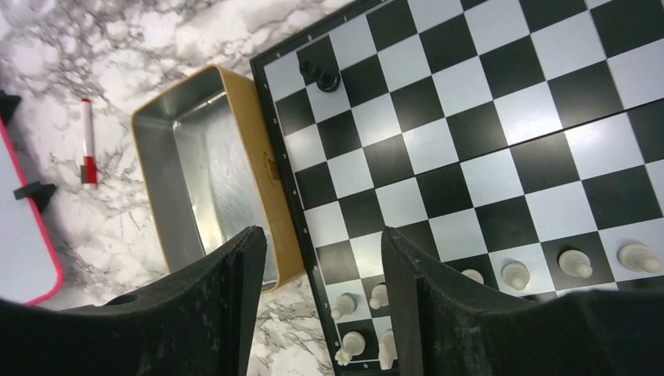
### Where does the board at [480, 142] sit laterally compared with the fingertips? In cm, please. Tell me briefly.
My estimate is 10.3 centimeters to the right.

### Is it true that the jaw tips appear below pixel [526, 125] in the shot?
Yes.

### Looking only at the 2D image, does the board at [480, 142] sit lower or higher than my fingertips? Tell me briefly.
In the 2D image, the board at [480, 142] appears higher than the fingertips.

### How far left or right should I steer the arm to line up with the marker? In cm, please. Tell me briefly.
29.3 centimeters to the left, more or less.

